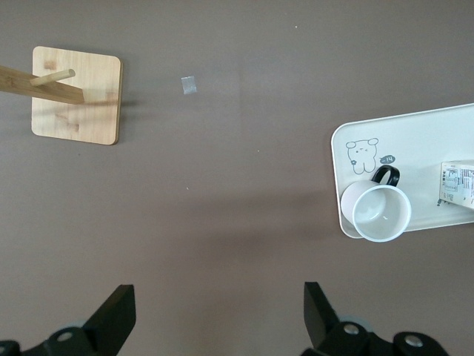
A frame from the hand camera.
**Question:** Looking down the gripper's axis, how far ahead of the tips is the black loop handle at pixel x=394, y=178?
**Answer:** About 31.4 centimeters along the axis.

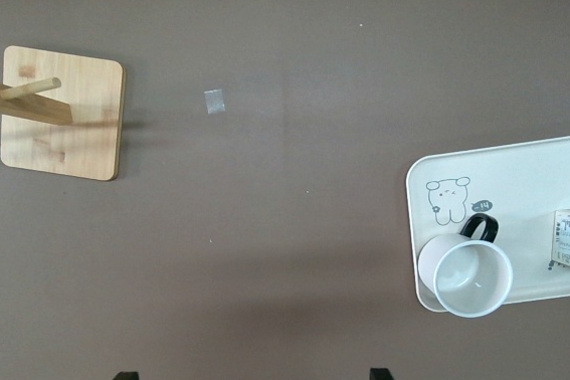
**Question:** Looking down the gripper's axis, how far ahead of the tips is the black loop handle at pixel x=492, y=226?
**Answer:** About 31.9 centimeters along the axis.

